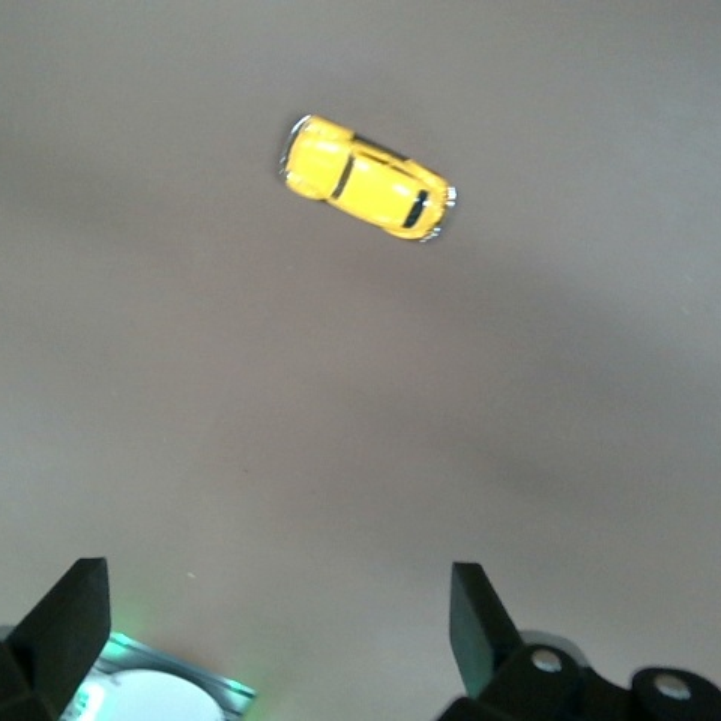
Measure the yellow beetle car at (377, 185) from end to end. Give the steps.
True span ≈ 11.4 cm
Edges: (285, 144), (446, 216)
Span in pixels = √((446 − 285)² + (216 − 144)²) = 176 px
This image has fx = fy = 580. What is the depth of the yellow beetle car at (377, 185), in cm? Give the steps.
Depth = focal length × true span ÷ span in pixels = 580 × 11.4 ÷ 176 = 37.6 cm
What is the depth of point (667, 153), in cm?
36.1
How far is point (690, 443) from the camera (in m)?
0.448
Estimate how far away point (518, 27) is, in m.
0.339
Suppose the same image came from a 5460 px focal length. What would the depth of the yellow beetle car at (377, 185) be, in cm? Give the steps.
Depth = focal length × true span ÷ span in pixels = 5460 × 11.4 ÷ 176 = 353.7 cm
